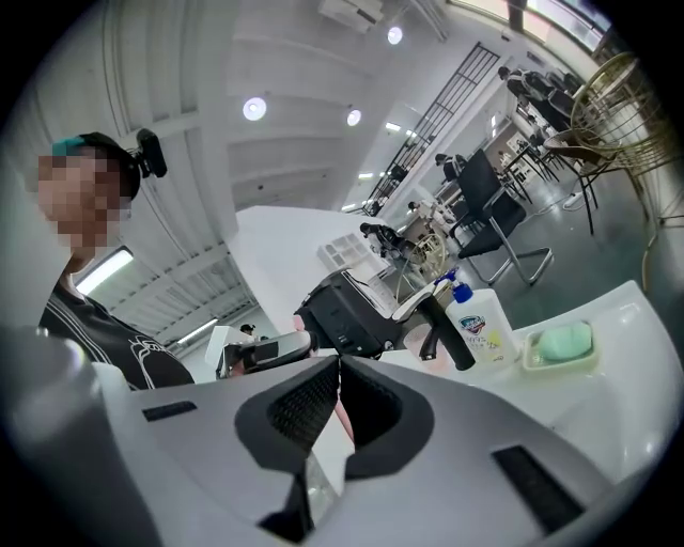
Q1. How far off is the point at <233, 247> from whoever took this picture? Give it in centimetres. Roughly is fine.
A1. 190 centimetres

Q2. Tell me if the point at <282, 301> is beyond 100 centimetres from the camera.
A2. yes

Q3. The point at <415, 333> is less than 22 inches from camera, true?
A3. yes

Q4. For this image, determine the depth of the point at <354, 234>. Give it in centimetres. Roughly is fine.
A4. 355 centimetres

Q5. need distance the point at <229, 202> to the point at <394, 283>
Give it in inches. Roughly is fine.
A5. 112 inches

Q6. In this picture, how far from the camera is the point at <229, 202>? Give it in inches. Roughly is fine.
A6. 58 inches

